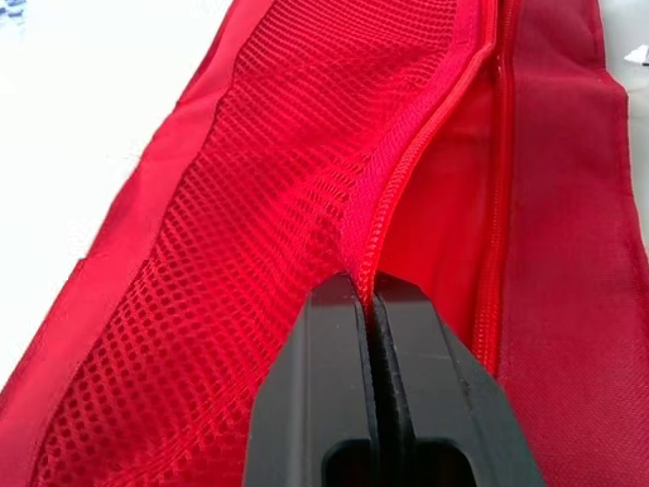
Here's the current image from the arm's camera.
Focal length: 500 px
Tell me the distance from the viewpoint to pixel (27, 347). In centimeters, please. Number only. 15.6
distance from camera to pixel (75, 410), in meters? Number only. 0.117
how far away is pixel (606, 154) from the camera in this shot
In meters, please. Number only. 0.149
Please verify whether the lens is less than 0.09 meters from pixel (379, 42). nope
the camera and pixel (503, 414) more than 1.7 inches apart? yep
